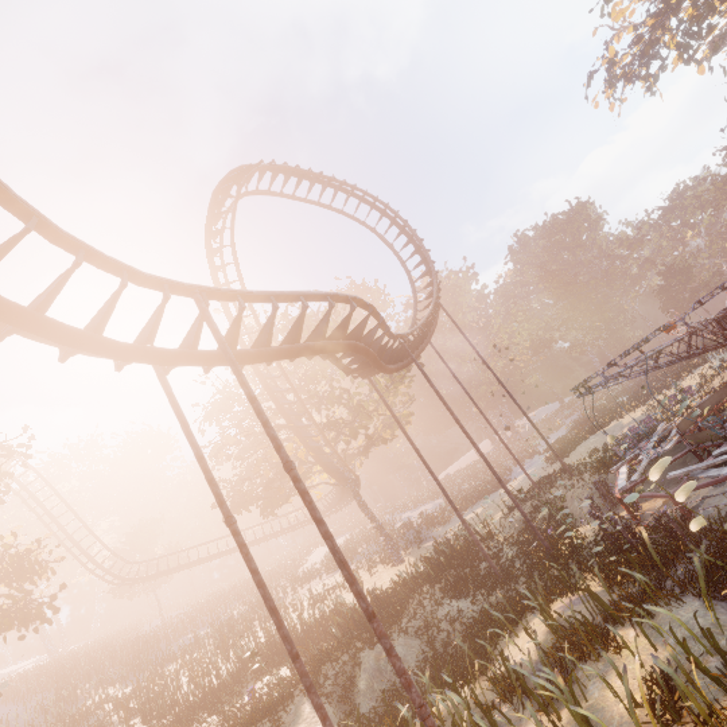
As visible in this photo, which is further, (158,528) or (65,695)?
(158,528)

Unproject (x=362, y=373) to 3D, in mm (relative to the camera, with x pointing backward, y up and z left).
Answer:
(-16700, -376, -14)

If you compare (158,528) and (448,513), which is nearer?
(448,513)

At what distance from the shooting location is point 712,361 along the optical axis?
26.0 meters

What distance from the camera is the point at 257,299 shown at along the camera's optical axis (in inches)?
384

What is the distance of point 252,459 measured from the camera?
30744 millimetres

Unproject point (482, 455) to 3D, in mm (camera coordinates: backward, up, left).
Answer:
(-16052, -3449, -4508)

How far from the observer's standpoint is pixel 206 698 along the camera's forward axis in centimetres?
1902

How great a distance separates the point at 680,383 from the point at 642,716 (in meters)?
26.5

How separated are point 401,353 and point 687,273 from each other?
4634cm

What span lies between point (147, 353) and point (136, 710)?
2321cm

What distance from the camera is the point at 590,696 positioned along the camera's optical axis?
23.7 feet

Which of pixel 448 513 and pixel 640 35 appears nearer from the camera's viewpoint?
pixel 640 35

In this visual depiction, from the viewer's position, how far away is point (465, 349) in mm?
70695

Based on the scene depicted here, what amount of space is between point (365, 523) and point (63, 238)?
55.6 metres

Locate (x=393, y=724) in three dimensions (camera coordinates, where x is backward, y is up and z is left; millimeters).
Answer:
(-9573, -7909, -689)

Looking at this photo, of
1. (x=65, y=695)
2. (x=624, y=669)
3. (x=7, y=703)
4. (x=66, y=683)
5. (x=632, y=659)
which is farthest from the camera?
(x=7, y=703)

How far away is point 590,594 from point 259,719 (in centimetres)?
1130

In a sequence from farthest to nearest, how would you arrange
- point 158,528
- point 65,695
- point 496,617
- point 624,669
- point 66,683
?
point 158,528, point 66,683, point 65,695, point 496,617, point 624,669

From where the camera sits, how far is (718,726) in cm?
470

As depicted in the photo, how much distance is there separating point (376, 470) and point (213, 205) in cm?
5591

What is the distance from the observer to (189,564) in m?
42.4

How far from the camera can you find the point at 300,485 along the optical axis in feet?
23.8
